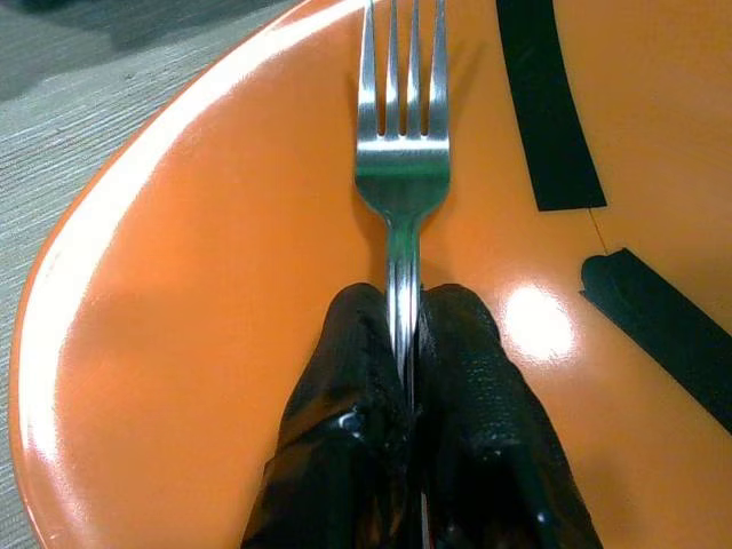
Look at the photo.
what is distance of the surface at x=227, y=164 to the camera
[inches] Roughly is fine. About 5 inches.
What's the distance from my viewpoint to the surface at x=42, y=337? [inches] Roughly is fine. About 4 inches.
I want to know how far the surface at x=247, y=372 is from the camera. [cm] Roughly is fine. About 10 centimeters.
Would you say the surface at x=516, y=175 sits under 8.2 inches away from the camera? Yes.
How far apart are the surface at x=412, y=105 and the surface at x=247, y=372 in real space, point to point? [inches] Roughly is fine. About 3 inches.
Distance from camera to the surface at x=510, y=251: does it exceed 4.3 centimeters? Yes.
